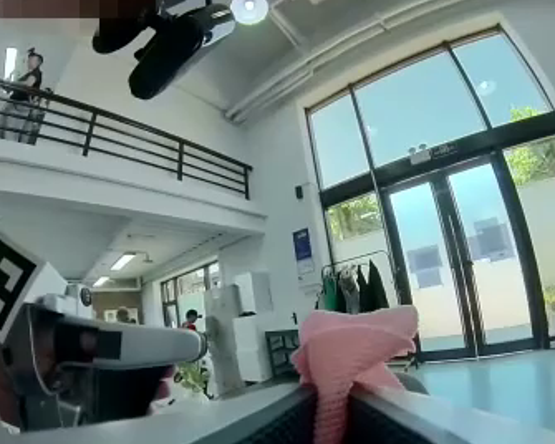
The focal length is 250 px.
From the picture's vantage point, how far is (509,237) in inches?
86.55

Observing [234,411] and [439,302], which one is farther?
[439,302]

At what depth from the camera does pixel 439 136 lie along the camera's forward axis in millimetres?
2959

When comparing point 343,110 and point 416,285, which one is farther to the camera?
point 343,110

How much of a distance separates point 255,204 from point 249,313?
1839 millimetres

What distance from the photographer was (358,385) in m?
0.084

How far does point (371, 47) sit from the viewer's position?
3572 mm

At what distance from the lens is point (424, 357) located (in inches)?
100.24

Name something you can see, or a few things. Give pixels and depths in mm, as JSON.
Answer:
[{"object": "bunched cloth", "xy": [347, 350], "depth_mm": 94}]

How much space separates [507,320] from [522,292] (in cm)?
39.3

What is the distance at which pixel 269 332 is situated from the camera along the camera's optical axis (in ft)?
11.704

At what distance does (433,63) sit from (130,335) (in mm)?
4695

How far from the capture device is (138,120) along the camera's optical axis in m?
3.410

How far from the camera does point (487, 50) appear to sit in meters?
2.636

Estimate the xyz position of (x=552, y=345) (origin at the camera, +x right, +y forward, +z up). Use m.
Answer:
(3.059, 1.526, -1.305)

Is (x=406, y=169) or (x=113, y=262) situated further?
(x=113, y=262)

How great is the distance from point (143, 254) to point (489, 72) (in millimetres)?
6397

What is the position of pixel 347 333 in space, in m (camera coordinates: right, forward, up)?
(0.030, 0.099, -0.049)
